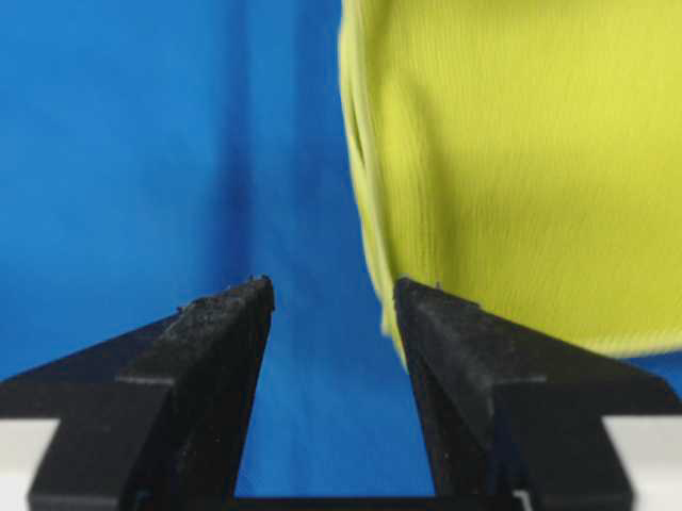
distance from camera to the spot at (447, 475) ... 118 mm
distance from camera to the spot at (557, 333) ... 241 mm
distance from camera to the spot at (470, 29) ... 269 mm
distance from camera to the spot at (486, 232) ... 251 mm
